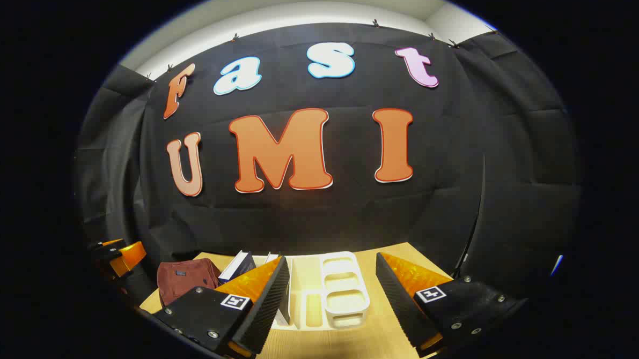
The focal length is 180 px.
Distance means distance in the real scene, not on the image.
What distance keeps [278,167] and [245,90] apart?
366 millimetres

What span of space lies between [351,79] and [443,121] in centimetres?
43.2

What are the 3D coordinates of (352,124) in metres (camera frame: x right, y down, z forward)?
(0.111, -0.213, 0.548)

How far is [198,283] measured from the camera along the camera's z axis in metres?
0.36

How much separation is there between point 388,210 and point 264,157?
1.695ft

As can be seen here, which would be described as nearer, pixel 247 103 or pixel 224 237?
pixel 247 103

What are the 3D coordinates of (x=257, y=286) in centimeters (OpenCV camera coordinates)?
(-4.2, 8.1, 8.9)

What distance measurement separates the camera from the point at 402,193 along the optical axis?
2.003ft

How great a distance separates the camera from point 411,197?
0.62 meters

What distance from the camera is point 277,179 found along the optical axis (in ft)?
1.91

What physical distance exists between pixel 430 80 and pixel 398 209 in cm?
67.2

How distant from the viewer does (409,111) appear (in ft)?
1.78

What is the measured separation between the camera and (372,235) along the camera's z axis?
2.181 feet

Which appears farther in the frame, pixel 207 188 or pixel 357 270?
pixel 207 188

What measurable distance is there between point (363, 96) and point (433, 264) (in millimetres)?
787

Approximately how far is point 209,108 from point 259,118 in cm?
24.8

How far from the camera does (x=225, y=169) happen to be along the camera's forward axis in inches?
22.85

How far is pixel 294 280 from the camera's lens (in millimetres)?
465

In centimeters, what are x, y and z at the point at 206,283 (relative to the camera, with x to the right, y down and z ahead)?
(-38.1, 38.9, 37.2)

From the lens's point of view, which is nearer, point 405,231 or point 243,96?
point 243,96

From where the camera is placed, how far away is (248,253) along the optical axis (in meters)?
0.40
